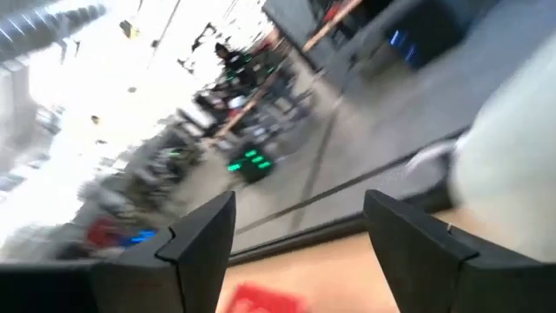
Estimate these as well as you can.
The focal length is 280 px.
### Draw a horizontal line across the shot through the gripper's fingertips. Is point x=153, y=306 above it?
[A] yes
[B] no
[B] no

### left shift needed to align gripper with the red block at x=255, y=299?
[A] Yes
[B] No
[A] Yes

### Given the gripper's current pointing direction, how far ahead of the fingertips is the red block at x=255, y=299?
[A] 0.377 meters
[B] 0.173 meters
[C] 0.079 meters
[B] 0.173 meters

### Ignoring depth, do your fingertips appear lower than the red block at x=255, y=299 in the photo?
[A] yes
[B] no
[B] no

